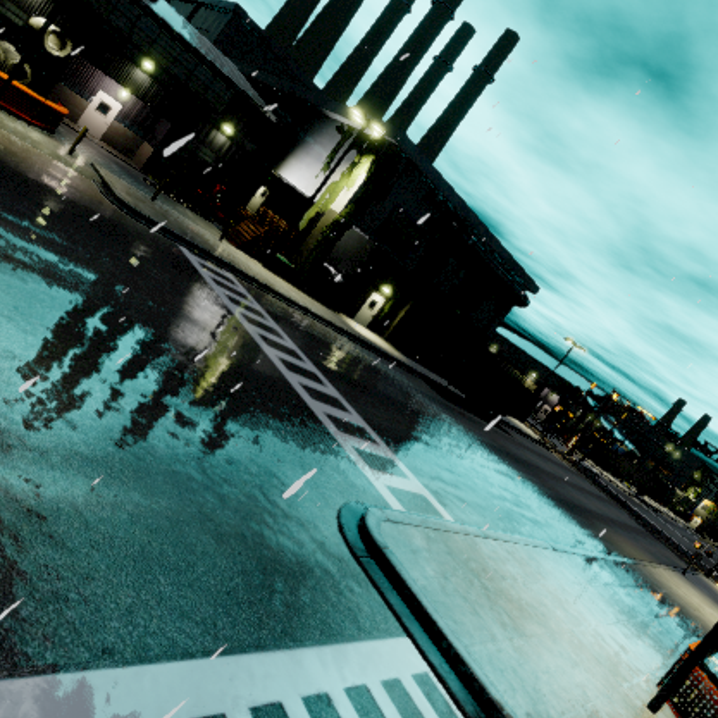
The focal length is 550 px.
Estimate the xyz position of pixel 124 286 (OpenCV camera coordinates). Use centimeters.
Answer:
(-552, -176, 1286)

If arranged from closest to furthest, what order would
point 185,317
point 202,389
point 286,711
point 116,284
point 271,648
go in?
point 286,711 → point 271,648 → point 202,389 → point 116,284 → point 185,317

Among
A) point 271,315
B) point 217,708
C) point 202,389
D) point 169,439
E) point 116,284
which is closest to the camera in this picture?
point 217,708

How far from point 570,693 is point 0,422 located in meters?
9.29

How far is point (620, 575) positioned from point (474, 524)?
942 centimetres

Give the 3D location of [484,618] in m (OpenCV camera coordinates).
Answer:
(2.09, 4.27, 9.67)

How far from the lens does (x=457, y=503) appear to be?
15.8m

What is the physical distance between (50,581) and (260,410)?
6947 millimetres

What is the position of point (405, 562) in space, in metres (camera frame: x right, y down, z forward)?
(0.76, 3.30, 9.48)

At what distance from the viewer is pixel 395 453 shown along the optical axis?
16018 mm

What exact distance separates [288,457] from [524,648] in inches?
203

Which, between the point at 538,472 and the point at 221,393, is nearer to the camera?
the point at 221,393

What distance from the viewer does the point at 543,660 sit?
387 inches

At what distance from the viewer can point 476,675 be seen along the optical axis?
7.84 m

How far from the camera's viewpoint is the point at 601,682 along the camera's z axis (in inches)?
423

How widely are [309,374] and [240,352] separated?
3.30m

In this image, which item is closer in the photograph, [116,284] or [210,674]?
[210,674]

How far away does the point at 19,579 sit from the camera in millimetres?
4784

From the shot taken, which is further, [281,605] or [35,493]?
[281,605]

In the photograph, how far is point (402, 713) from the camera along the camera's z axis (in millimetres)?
6650

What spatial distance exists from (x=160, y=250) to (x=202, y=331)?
20.5 feet

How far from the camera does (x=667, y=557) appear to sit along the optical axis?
40.5 metres

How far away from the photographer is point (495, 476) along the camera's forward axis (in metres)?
23.4
